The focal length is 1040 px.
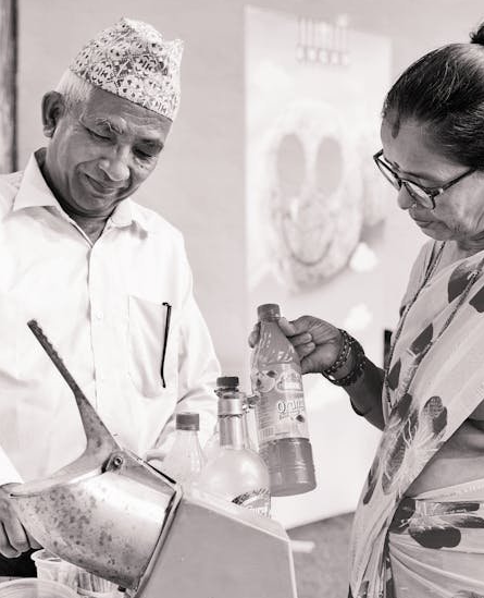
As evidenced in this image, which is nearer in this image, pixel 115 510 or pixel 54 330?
pixel 115 510

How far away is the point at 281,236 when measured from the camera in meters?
4.68

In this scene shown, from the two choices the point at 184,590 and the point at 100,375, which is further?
the point at 100,375

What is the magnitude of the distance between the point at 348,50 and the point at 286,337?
3.46 metres

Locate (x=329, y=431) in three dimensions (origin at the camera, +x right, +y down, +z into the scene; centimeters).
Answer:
(41, 62, 487)

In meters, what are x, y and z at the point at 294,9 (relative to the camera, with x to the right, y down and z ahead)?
(0.26, -1.42, 5.22)

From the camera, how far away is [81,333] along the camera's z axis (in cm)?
187

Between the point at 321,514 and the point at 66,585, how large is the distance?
3.69 metres

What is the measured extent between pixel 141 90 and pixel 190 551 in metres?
0.89

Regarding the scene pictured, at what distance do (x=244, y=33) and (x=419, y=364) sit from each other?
3504mm

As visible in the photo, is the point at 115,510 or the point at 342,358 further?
the point at 342,358

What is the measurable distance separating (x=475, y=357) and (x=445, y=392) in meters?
0.06

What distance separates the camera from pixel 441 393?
55.0 inches

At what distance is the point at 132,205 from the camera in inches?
78.2

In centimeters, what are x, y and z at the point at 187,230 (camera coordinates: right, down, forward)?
(-27, -34, 519)

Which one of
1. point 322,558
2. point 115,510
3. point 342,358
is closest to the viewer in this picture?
point 115,510

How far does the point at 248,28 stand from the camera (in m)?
4.44

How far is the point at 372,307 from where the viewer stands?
5.06 metres

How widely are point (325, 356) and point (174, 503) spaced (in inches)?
24.9

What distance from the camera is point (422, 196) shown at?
144cm

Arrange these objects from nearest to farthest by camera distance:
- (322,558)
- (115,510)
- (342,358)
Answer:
1. (115,510)
2. (342,358)
3. (322,558)

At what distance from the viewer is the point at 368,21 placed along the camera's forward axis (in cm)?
531

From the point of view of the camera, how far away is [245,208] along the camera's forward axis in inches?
186
